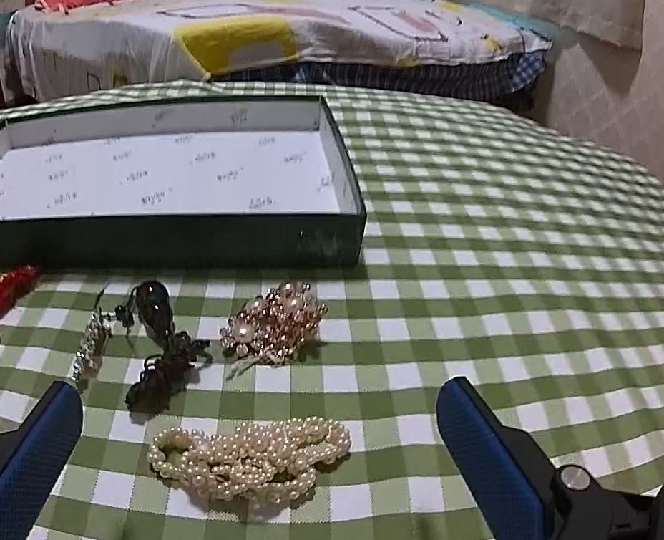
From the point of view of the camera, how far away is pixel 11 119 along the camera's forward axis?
34.3 centimetres

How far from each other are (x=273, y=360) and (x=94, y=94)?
513 mm

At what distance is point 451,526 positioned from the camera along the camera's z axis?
0.136 metres

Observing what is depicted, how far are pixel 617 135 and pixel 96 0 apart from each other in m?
2.336

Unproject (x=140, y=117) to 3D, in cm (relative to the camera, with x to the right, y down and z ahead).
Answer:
(-17.8, -14.6, 37.0)

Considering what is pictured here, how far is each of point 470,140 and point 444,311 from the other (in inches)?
10.75

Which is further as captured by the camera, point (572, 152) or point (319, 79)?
point (319, 79)

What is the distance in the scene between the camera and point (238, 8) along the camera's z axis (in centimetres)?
78.7

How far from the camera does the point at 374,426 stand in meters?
0.169

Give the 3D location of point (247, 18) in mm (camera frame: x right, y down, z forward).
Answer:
(-127, -421, 640)

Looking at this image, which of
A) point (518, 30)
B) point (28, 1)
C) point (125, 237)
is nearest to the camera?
point (125, 237)

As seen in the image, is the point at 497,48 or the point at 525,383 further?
the point at 497,48

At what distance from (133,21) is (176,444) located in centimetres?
77.6

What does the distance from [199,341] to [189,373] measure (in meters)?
0.015

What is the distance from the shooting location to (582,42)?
50.93 inches

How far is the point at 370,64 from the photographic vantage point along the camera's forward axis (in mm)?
834

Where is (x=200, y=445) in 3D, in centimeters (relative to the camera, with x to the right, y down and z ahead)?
(-4.5, 6.3, 14.3)

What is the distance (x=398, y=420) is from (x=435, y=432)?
1.6 centimetres

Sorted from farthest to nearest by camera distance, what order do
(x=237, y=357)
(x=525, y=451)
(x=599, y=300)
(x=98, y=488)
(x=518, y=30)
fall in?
1. (x=518, y=30)
2. (x=599, y=300)
3. (x=237, y=357)
4. (x=98, y=488)
5. (x=525, y=451)

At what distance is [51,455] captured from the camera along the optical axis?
0.261 feet

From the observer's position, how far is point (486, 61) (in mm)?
1144

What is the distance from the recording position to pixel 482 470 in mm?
89

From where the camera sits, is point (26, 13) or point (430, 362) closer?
point (430, 362)
